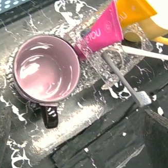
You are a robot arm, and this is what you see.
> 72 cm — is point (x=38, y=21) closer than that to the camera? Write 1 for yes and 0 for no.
1
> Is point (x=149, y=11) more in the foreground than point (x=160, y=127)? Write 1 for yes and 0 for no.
0
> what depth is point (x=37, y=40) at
~29 cm.
